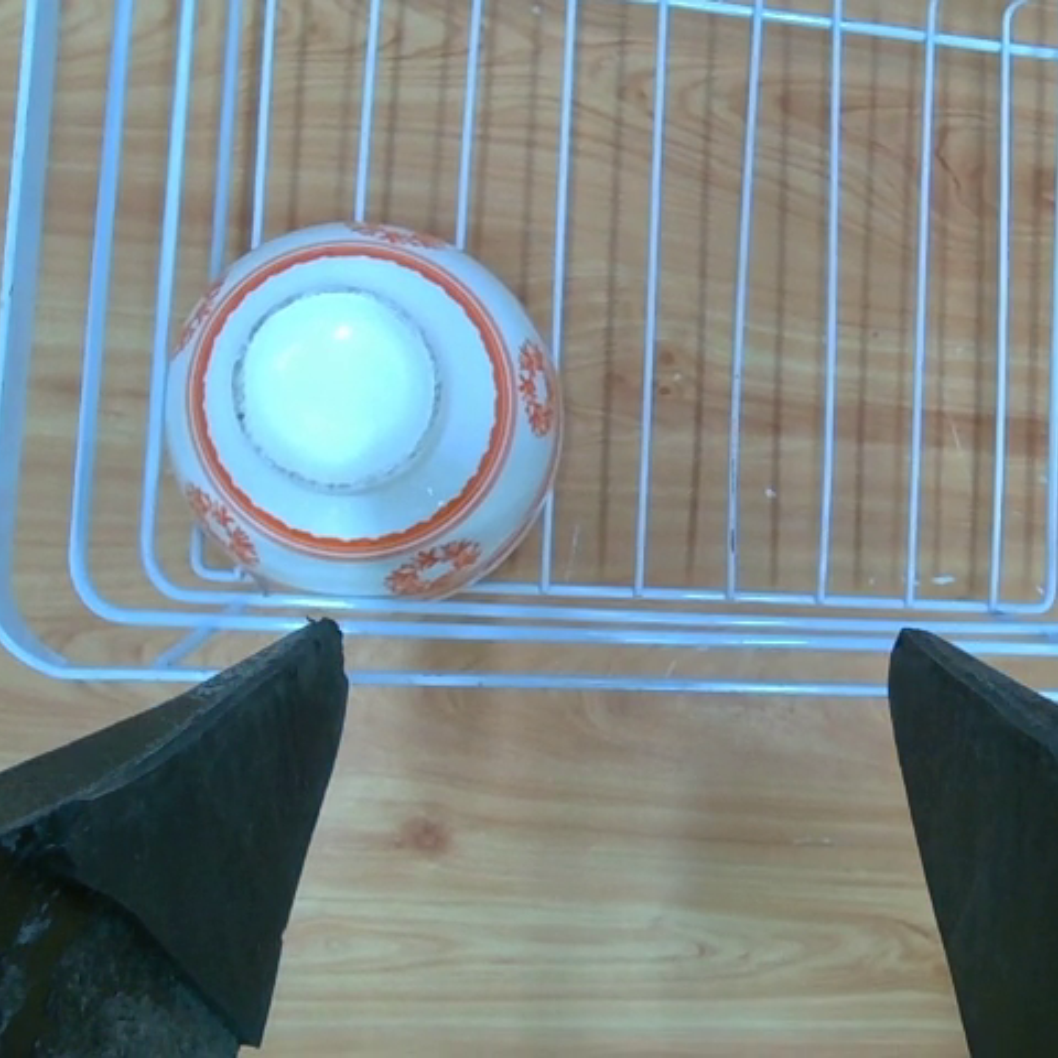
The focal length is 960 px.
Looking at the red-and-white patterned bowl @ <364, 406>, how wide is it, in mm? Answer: About 102 mm.
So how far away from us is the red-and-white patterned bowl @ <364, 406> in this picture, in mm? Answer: Maybe 224 mm.
